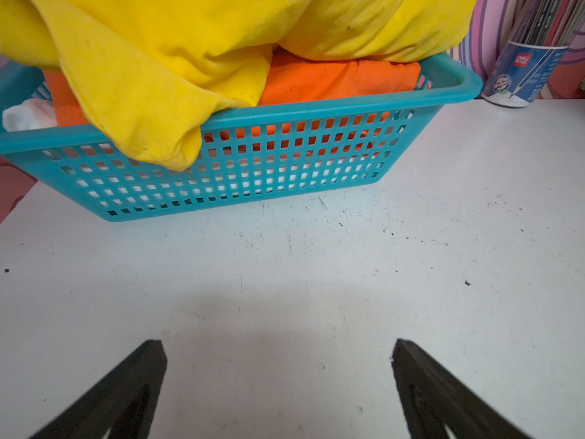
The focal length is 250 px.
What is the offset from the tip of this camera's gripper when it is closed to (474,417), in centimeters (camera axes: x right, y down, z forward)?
(5.1, -0.3, -3.2)

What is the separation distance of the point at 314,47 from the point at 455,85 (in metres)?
0.109

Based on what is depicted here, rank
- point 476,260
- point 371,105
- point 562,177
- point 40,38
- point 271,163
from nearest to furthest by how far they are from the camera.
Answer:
1. point 40,38
2. point 371,105
3. point 271,163
4. point 476,260
5. point 562,177

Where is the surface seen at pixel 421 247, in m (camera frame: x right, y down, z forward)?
(0.112, 0.023, 0.225)

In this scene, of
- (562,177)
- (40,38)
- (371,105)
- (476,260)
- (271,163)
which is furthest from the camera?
(562,177)

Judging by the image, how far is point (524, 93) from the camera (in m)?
0.372

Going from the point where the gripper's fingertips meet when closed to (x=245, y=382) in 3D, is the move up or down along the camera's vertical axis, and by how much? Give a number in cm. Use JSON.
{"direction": "down", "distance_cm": 4.7}

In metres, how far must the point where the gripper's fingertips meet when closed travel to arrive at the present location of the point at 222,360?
0.085

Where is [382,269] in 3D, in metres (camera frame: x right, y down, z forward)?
(0.073, 0.038, 0.209)

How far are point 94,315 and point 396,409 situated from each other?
8.35 inches

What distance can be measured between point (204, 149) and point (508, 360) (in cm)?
24.1

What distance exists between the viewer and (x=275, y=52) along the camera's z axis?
0.194 m

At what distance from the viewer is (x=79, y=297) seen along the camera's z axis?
0.588 ft

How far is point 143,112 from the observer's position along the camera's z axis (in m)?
0.099

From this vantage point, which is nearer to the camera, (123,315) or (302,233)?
(123,315)

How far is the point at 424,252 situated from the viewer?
0.726 ft

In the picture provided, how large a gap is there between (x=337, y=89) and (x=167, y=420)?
0.238 metres

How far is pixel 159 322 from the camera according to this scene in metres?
0.172

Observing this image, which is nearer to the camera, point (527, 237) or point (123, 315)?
point (123, 315)

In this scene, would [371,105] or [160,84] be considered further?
[371,105]

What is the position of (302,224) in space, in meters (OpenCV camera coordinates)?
(0.009, 0.004, 0.234)

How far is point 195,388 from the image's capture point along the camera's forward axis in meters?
0.150

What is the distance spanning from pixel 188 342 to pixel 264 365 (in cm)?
5.4

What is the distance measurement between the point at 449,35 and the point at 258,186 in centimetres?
18.8

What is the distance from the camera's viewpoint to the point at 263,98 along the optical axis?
186 mm

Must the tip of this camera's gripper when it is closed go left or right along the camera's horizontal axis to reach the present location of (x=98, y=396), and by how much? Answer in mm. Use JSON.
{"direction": "left", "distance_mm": 47}

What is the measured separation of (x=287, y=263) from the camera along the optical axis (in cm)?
20.7
